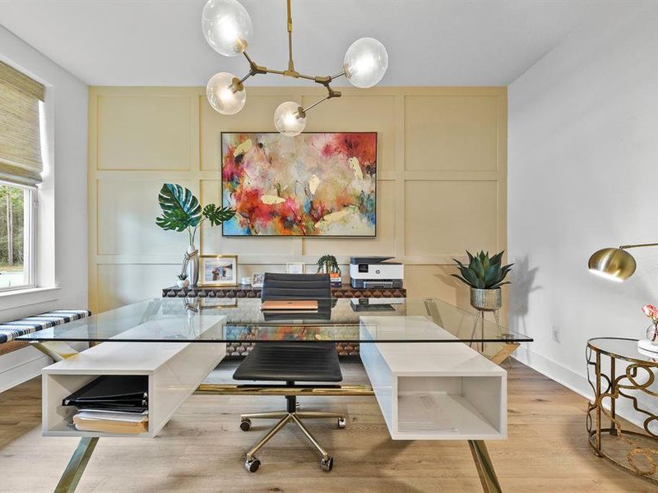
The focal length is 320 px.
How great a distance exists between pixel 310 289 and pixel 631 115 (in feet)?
7.96

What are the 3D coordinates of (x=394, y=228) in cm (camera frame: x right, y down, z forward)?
(71, -20, 344)

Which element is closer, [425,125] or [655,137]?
[655,137]

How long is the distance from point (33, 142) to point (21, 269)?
1128 mm

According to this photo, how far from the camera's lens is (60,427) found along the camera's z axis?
4.00 ft

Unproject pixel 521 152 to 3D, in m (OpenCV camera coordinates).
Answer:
(1.93, -0.94, 3.14)

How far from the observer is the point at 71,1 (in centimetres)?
230

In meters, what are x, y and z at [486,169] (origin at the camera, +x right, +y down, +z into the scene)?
(1.70, -0.83, 3.39)

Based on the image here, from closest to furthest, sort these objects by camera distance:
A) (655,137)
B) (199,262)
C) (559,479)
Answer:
(559,479), (655,137), (199,262)

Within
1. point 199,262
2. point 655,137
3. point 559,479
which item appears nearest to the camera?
point 559,479

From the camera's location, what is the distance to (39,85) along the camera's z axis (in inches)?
117

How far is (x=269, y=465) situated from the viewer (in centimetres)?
167

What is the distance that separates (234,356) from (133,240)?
1.67 metres

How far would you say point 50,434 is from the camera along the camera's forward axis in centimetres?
120

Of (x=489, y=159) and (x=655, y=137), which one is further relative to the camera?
(x=489, y=159)

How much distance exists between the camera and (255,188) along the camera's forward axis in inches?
134

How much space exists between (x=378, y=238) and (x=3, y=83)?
3.44 m

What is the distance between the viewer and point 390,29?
2.49m

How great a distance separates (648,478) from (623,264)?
103 centimetres

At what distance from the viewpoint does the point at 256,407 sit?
2.26m

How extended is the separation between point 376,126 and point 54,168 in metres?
3.13

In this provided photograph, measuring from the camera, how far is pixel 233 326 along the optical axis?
146 centimetres

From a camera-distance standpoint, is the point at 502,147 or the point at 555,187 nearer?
the point at 555,187
